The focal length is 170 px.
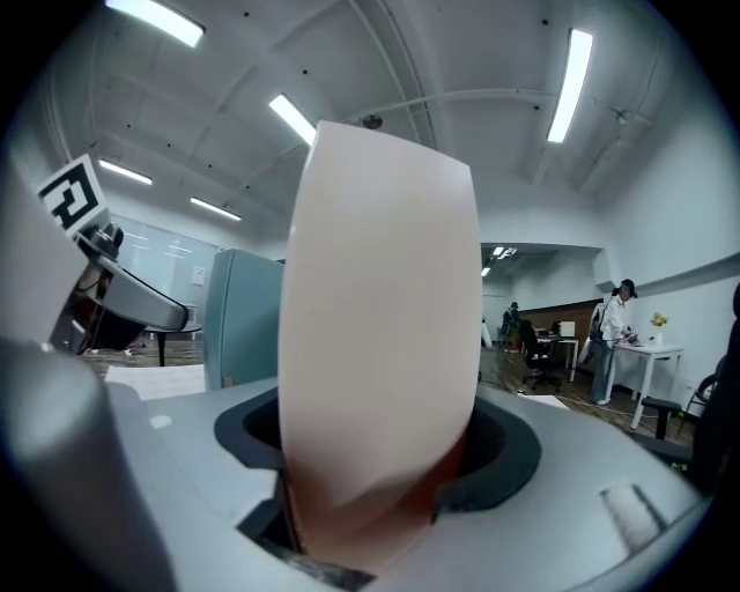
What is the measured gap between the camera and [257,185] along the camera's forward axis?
3.276m

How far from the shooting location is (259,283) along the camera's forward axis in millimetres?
197

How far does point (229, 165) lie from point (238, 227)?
77.85 inches

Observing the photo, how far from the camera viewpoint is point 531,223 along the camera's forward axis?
6.270 feet

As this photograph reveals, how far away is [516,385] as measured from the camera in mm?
2037

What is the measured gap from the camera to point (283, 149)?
2391 millimetres

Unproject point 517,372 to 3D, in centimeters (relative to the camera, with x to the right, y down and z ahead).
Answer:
(269.1, 147.7, 256.9)

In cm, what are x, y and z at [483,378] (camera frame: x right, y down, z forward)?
(184.1, 141.5, 247.9)

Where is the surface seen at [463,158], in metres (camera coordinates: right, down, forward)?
(1.389, -2.105, 2.146)

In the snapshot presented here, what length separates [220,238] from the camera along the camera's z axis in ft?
12.245

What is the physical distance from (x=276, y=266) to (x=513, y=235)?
289.3cm

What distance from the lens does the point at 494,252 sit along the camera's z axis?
154.31 inches

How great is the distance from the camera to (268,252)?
4.438 metres

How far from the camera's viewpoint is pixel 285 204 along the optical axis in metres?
4.052

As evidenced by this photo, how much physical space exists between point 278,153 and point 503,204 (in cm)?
392.3
